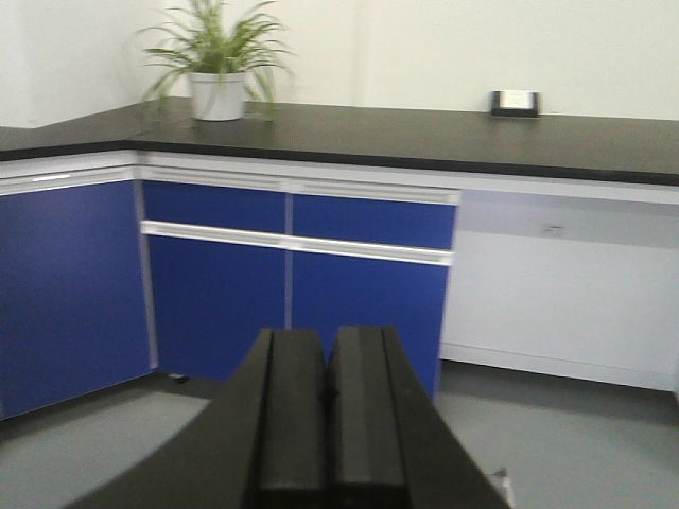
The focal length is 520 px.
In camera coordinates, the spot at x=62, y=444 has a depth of 4 feet.
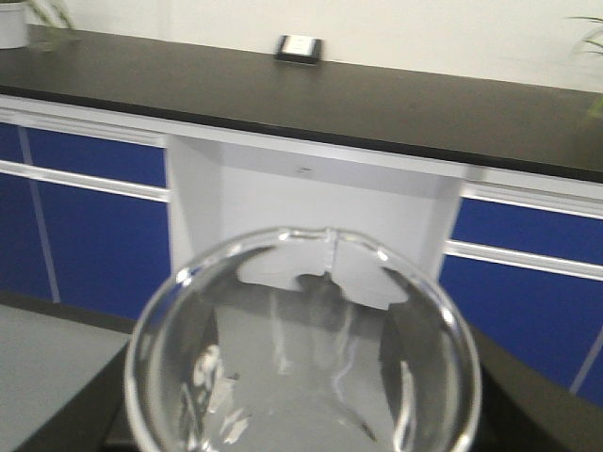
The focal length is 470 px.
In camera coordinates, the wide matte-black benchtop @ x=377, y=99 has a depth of 4 feet.
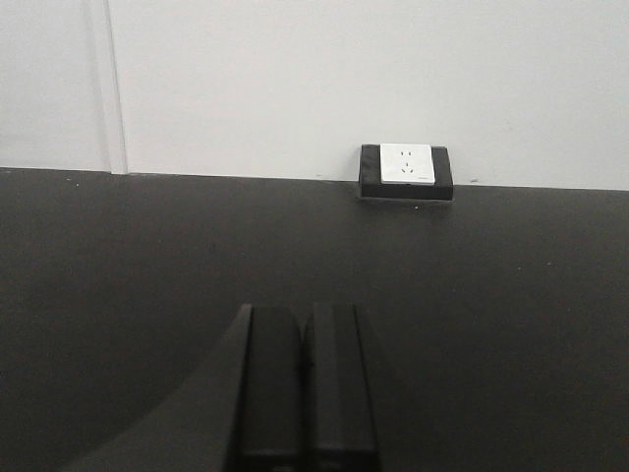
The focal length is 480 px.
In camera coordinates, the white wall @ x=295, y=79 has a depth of 3 feet.
